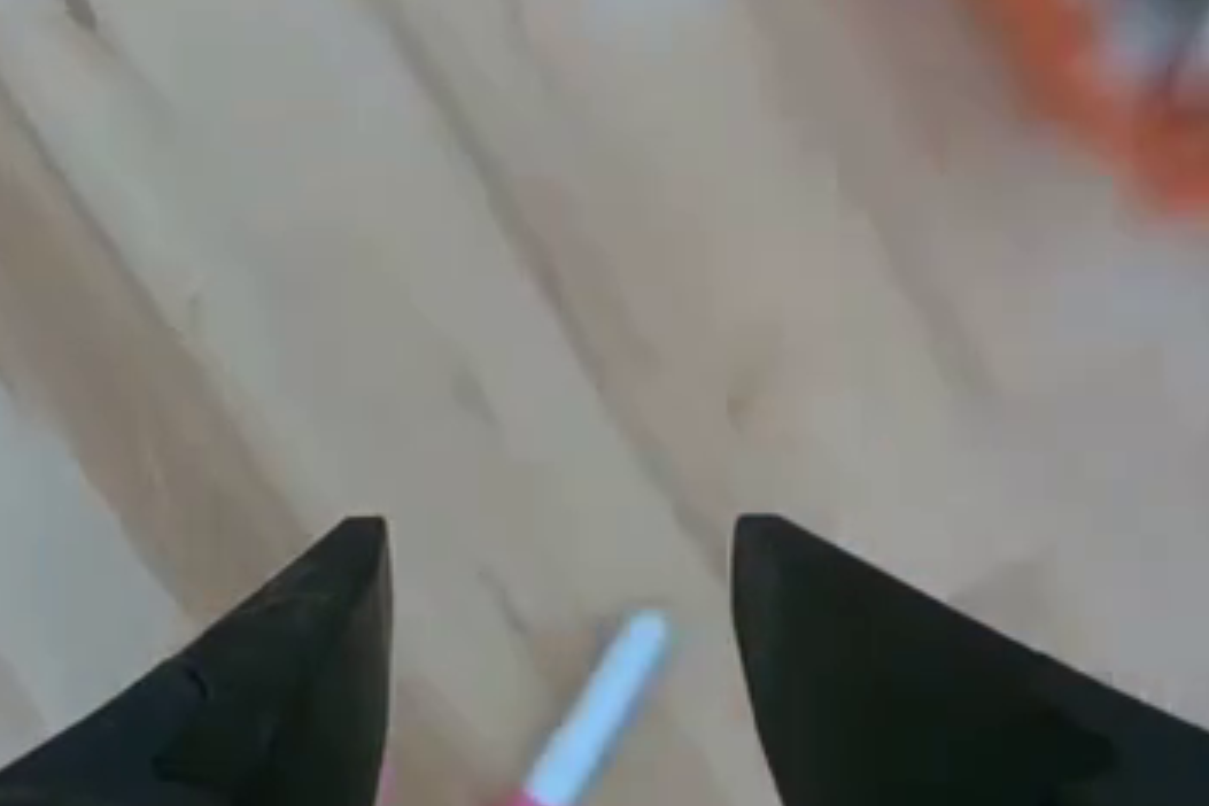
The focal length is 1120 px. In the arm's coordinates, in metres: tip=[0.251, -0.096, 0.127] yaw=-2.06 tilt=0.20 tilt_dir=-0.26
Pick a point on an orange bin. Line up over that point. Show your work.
Orange bin: at (1141, 129)
Going straight down, the gripper lands at: (534, 340)
Gap right in the image ≈ 0.101 m
Gap up in the image ≈ 0.044 m
Image right, in the arm's axes = (cos(yaw), sin(yaw)) = (cos(-2.06), sin(-2.06)) = (-0.470, -0.883)
Image up, in the arm's axes = (-sin(yaw), cos(yaw)) = (0.883, -0.470)
Move = gap right * image right + gap up * image up = 0.101 * (-0.470, -0.883) + 0.044 * (0.883, -0.470) = (-0.009, -0.110) m
Target = tip + move = (0.251, -0.096) + (-0.009, -0.110) = (0.242, -0.206) m
Distance to move = sqrt((-0.009)^2 + (-0.110)^2) = 0.110 m
Lined up already (within 0.02 m)? 0.110 >= 0.02, so no
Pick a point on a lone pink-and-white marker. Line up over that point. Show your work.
Lone pink-and-white marker: at (559, 766)
Going straight down, the gripper lands at: (534, 340)
Gap right in the image ≈ 0.007 m
Gap up in the image ≈ -0.100 m
Image right, in the arm's axes = (cos(yaw), sin(yaw)) = (cos(-2.06), sin(-2.06)) = (-0.470, -0.883)
Image up, in the arm's axes = (-sin(yaw), cos(yaw)) = (0.883, -0.470)
Move = gap right * image right + gap up * image up = 0.007 * (-0.470, -0.883) + (-0.100) * (0.883, -0.470) = (-0.092, 0.041) m
Target = tip + move = (0.251, -0.096) + (-0.092, 0.041) = (0.159, -0.055) m
Distance to move = sqrt((-0.092)^2 + 0.041^2) = 0.101 m
Lined up already (within 0.02 m)? 0.101 >= 0.02, so no
